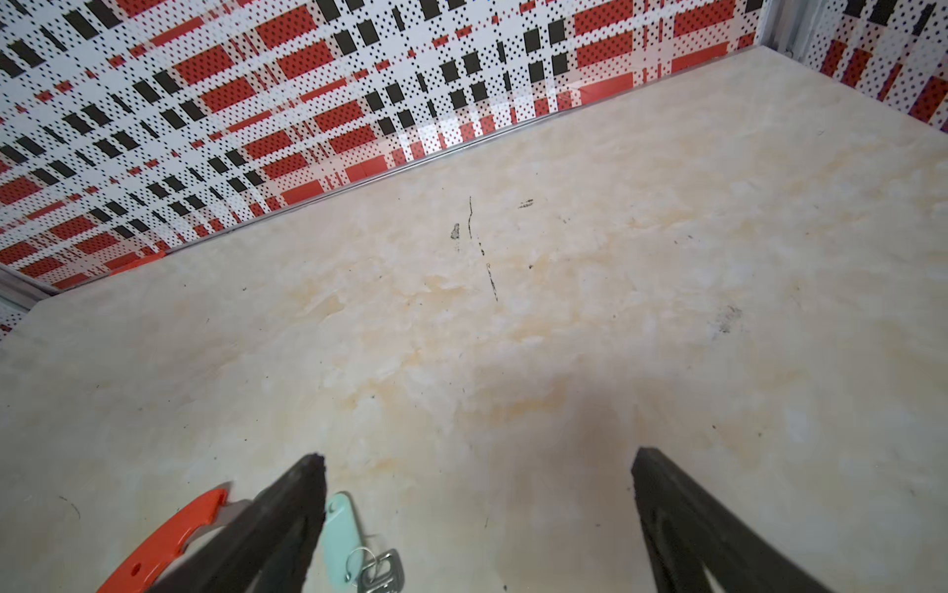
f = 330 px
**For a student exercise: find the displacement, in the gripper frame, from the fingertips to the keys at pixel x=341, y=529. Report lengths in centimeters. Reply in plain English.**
8.1 cm to the left, 12.3 cm down and 5.7 cm forward, relative to the hand.

